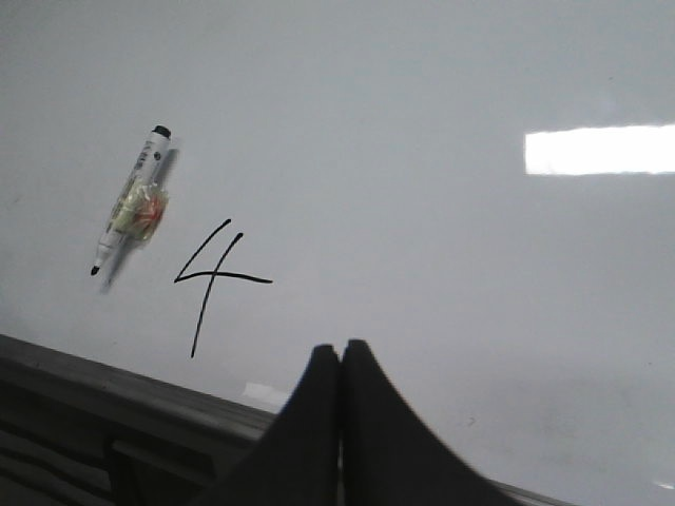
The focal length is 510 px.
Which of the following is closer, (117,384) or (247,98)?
(117,384)

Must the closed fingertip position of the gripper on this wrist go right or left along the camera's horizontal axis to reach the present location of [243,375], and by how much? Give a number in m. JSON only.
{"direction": "left", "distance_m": 0.066}

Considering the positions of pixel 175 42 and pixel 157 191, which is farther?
pixel 175 42

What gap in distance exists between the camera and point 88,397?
40.5 cm

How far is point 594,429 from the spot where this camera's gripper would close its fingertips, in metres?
0.178

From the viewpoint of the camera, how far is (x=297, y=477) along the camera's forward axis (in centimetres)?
6.7

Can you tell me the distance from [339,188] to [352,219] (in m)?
0.028

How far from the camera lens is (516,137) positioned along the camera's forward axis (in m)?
0.306

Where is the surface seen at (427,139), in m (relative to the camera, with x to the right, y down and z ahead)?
(0.056, -0.066, 0.334)

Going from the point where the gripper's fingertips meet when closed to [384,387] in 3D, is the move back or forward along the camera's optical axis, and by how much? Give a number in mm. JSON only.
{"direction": "back", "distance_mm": 25}

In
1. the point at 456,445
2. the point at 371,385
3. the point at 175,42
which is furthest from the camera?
the point at 175,42

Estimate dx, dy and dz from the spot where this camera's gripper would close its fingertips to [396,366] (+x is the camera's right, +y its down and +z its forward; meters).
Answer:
(0.030, 0.039, 0.179)

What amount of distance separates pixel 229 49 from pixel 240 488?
0.456m

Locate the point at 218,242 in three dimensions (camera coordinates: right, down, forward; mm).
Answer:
(-93, 1, 392)

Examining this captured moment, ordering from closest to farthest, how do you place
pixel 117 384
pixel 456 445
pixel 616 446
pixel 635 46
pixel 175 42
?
pixel 616 446 < pixel 456 445 < pixel 635 46 < pixel 117 384 < pixel 175 42

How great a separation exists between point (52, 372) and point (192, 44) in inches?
12.31

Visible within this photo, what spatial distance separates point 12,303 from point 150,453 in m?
0.189

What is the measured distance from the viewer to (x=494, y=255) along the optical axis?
0.289 meters

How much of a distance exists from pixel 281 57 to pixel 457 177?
201 millimetres

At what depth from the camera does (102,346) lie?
1.350 ft

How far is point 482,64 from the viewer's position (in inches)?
13.12

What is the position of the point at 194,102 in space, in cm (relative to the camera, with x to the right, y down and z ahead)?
(-13.1, -12.4, 46.1)

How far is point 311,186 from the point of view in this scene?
1.207ft

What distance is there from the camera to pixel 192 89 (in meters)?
0.469

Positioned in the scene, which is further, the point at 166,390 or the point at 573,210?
the point at 166,390

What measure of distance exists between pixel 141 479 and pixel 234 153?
0.327 meters

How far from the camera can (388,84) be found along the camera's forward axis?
0.365 metres
